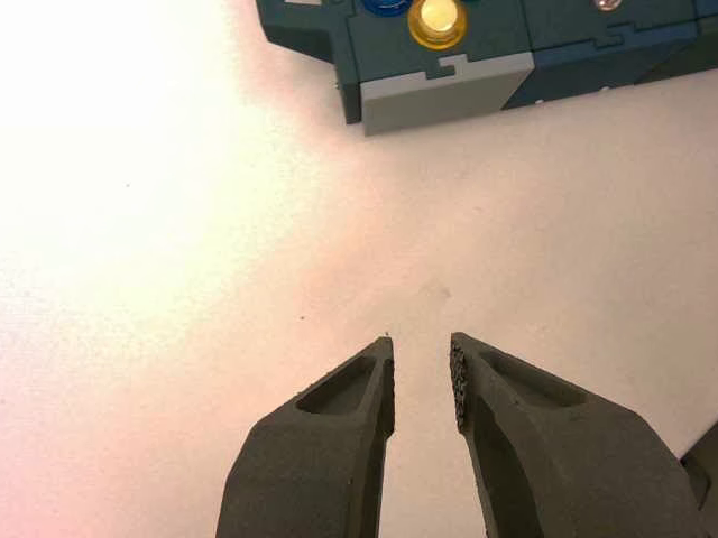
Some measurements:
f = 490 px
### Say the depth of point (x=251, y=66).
The camera is 14.2 inches from point (x=251, y=66).

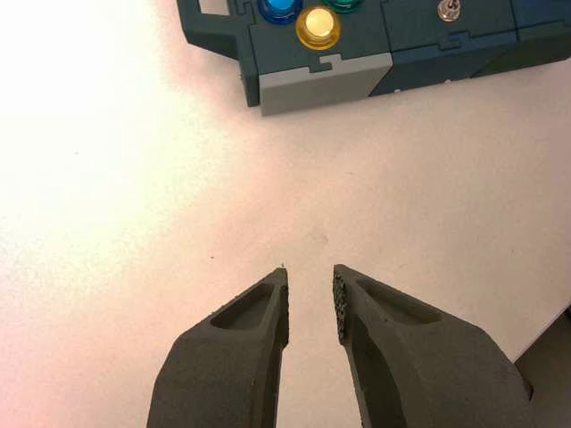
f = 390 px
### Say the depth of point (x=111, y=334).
The camera is 14.0 inches from point (x=111, y=334).

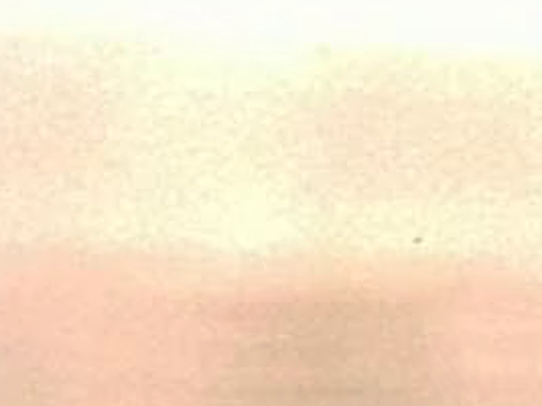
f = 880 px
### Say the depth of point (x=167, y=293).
The camera is 13.2 inches from point (x=167, y=293).

